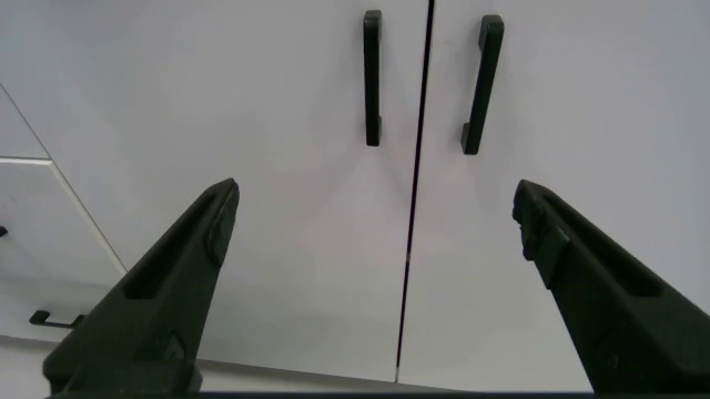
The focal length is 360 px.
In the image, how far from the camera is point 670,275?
1.181 feet
